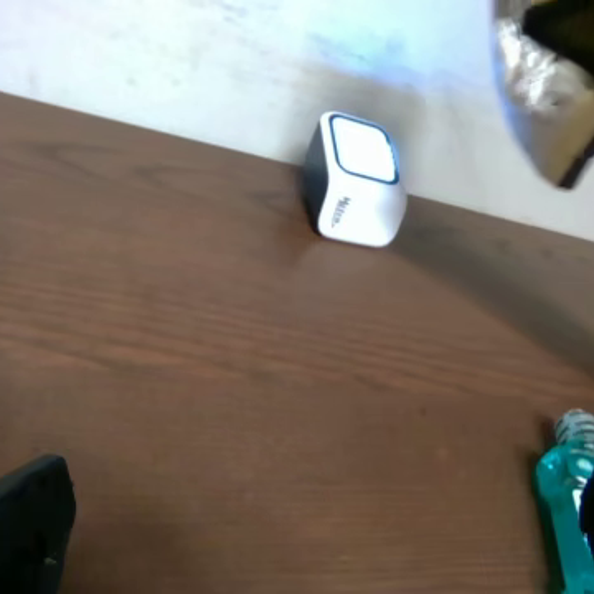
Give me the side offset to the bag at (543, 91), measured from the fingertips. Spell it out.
right by fourteen centimetres

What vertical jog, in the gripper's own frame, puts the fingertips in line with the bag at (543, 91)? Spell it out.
up by four centimetres

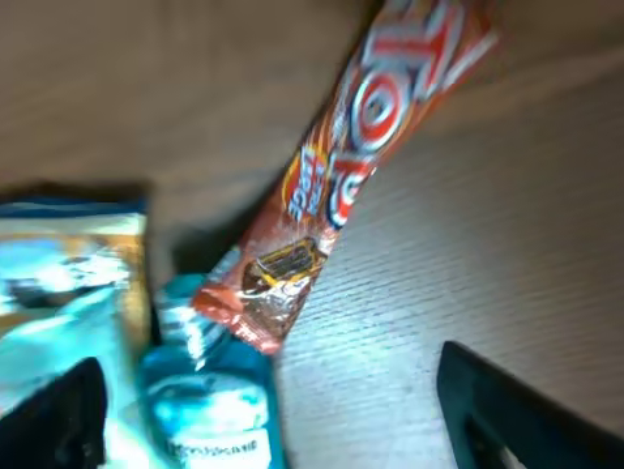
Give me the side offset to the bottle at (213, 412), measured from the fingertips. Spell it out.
left by two centimetres

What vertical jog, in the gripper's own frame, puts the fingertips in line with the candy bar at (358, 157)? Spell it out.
up by three centimetres

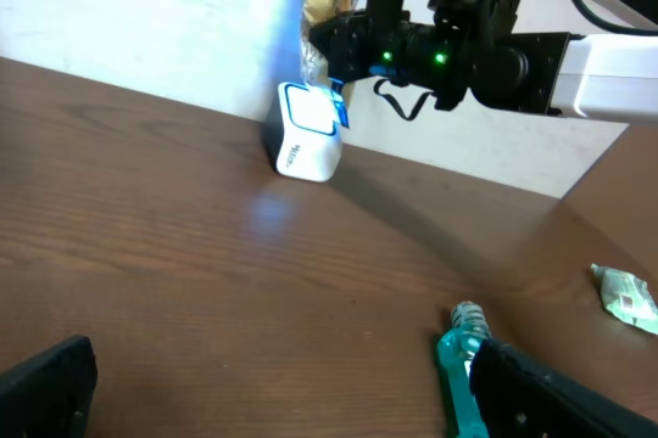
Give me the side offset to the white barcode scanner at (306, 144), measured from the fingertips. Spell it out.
right by three centimetres

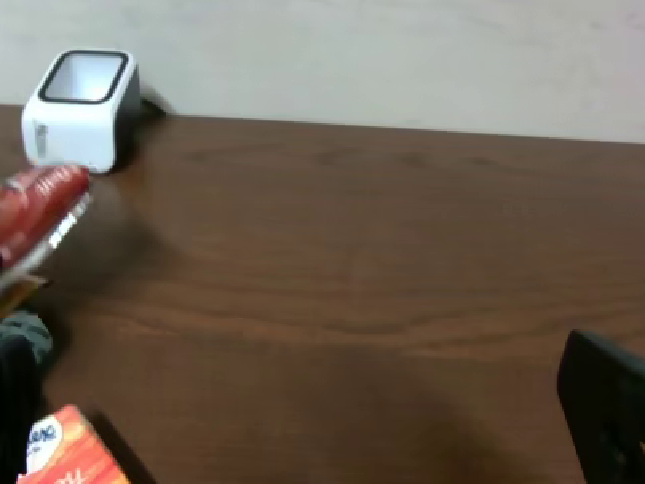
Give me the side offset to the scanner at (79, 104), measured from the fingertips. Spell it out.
left by nineteen centimetres

